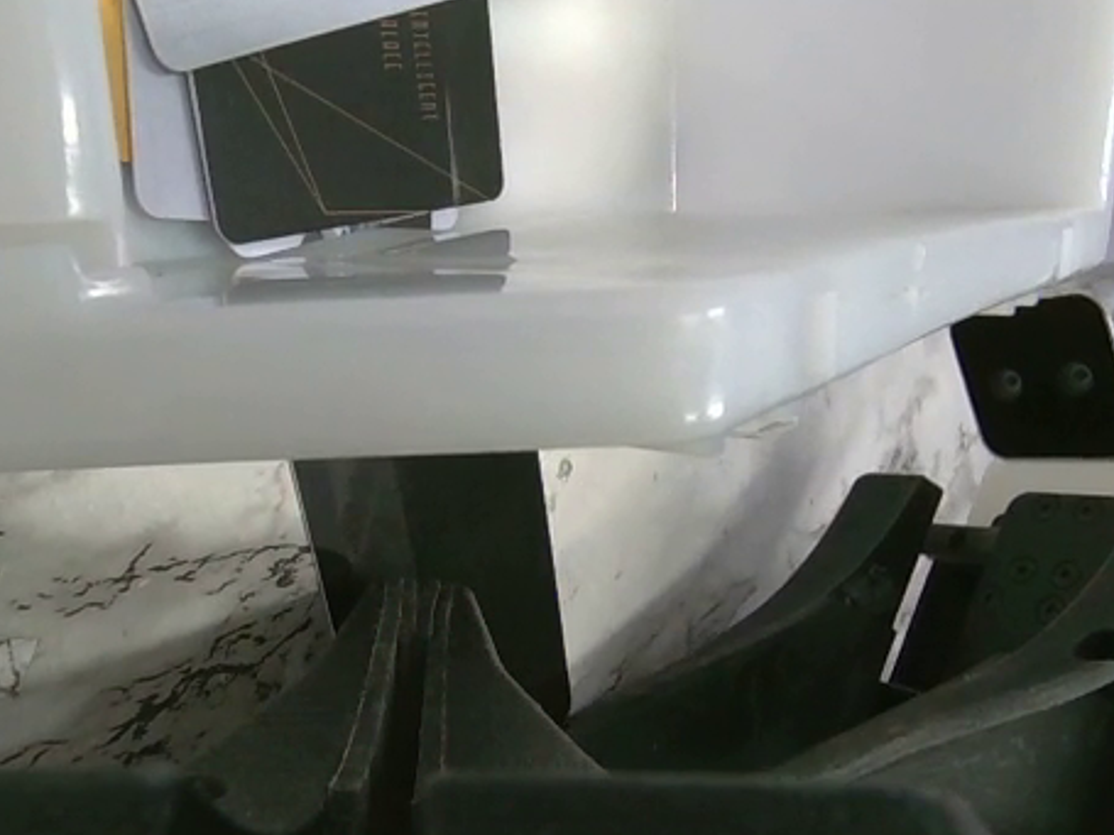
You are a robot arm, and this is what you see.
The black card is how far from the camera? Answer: Around 5.1 in
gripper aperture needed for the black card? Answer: Around 1.0 in
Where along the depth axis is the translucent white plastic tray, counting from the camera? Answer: Around 7.1 in
